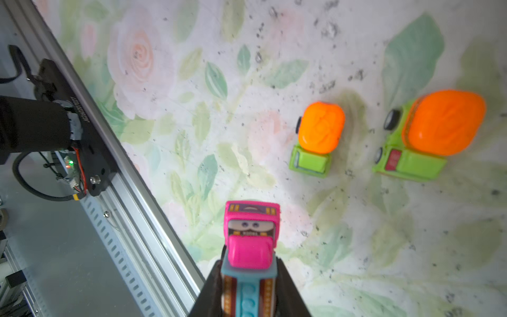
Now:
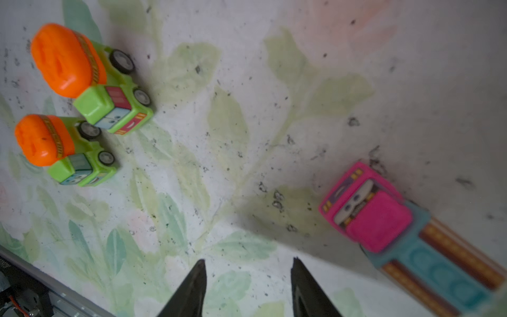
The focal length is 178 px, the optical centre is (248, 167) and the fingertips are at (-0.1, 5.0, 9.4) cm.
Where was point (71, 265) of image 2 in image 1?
[172, 180]
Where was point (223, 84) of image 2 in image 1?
[504, 221]
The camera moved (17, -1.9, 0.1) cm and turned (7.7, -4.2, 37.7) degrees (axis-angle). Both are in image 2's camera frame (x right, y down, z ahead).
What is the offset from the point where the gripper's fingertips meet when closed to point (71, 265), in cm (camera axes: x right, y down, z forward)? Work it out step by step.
Same point in image 1: (172, 180)
Lens distortion: small
Corrected for the turn = (172, 180) rotated by (-7.7, 4.2, -37.7) degrees = (215, 243)
Disparity in x = 215 - 71 = 144 px
Pixels from centre = 215 - 248 = -33 px
Depth = (focal length × move right - pixels from centre × move ahead) / disparity = (178 × 17 - (-33) × 0.1) / 144 = (3026 - (-3.3)) / 144 = 3029.3 / 144 = 21.0 cm
Right of the camera ≈ -21.1 cm
Down from the camera ≈ 10.9 cm
Offset = (right, down, depth) - fingertips = (-21.1, 10.9, 21.0) - (-0.1, 5.0, 9.4) = (-21.0, 5.9, 11.6) cm
Between the fingers? no
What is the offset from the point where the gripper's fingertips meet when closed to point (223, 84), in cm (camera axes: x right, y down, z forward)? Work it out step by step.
Same point in image 1: (504, 221)
Lens distortion: small
Corrected for the turn = (504, 221) rotated by (-7.7, 4.2, -37.7) degrees = (528, 60)
Disparity in x = 528 - 223 = 305 px
Pixels from centre = 528 - 248 = 280 px
Depth = (focal length × move right - pixels from centre × move ahead) / disparity = (178 × 17 - 280 × 0.1) / 305 = (3026 - 28) / 305 = 2998 / 305 = 9.8 cm
Right of the camera ≈ -1.4 cm
Down from the camera ≈ -4.3 cm
Offset = (right, down, depth) - fingertips = (-1.4, -4.3, 9.8) - (-0.1, 5.0, 9.4) = (-1.3, -9.3, 0.4) cm
Between the fingers? no
